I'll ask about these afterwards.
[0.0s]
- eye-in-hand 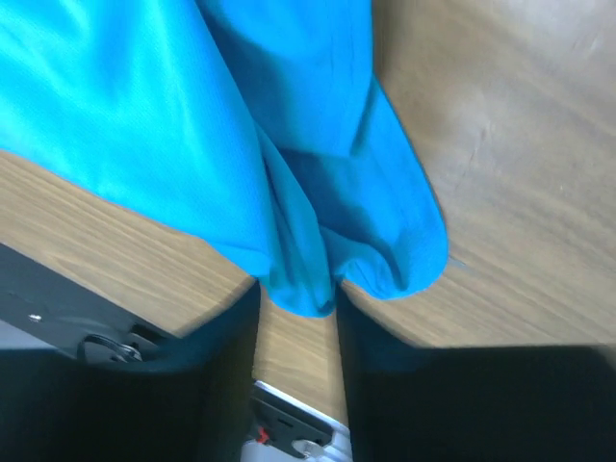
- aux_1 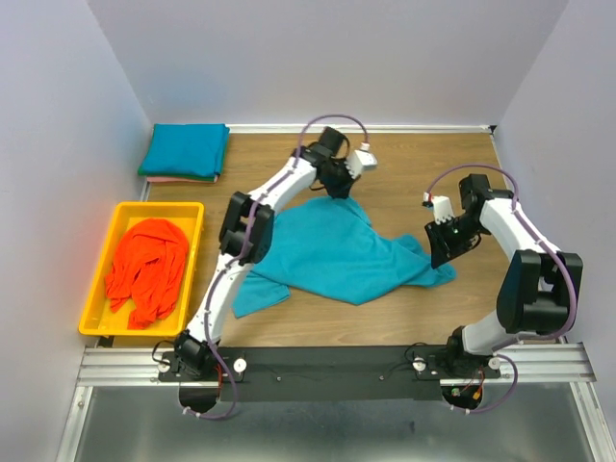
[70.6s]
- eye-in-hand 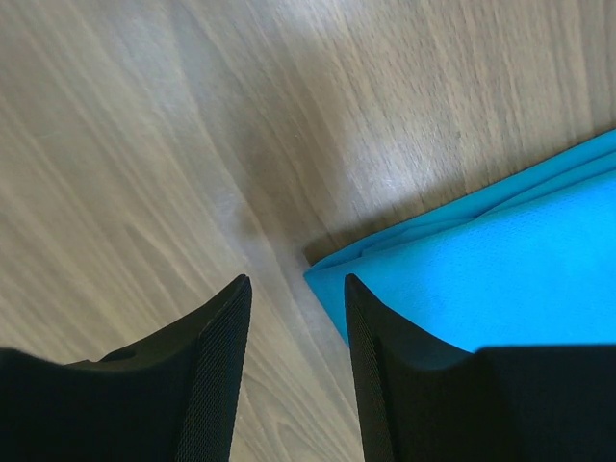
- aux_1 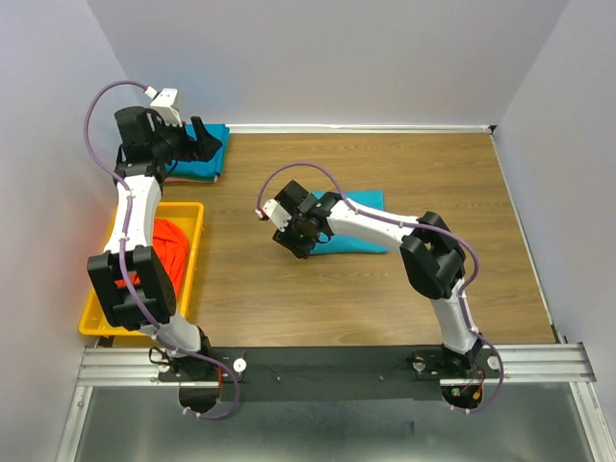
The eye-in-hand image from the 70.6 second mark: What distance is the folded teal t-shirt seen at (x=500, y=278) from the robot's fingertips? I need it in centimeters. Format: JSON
{"estimate_cm": 9.0}

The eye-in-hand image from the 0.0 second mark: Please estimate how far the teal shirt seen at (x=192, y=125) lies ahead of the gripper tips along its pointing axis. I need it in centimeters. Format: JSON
{"estimate_cm": 3.4}

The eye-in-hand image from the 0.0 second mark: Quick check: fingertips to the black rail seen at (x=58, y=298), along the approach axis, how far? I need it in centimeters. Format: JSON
{"estimate_cm": 8.2}

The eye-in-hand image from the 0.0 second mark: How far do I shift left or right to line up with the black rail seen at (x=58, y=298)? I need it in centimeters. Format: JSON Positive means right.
{"right_cm": -20.7}

